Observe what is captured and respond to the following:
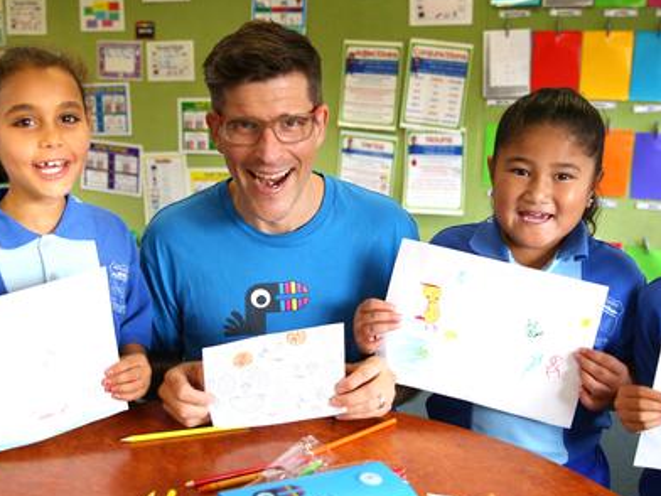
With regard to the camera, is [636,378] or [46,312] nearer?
[46,312]

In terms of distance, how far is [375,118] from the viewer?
12.4 ft

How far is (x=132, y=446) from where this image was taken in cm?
131

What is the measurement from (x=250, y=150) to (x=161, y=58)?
2708 mm

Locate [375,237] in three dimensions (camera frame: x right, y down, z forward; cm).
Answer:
(12, -3, 180)

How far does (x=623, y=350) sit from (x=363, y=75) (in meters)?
2.47

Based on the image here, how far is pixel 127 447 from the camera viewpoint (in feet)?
4.26

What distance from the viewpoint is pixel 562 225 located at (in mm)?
1576

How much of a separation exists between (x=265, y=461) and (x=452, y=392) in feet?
1.53

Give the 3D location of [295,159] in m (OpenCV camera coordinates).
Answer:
(-0.08, -0.21, 1.63)

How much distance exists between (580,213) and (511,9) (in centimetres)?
220

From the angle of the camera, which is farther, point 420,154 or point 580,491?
point 420,154

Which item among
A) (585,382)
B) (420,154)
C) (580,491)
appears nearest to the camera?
(580,491)

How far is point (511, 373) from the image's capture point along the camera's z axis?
4.83 ft

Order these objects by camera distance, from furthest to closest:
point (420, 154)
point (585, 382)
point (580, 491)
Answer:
point (420, 154) → point (585, 382) → point (580, 491)

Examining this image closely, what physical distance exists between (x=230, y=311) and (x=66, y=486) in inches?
26.1

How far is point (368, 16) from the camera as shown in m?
3.67

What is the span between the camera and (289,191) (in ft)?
5.41

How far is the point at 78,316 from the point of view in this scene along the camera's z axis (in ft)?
4.35

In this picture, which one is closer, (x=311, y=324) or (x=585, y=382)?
(x=585, y=382)

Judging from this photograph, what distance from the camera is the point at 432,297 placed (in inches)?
59.3

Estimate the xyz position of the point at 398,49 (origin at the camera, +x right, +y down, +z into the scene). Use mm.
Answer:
(364, -1063, 3665)

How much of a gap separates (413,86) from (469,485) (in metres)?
2.78
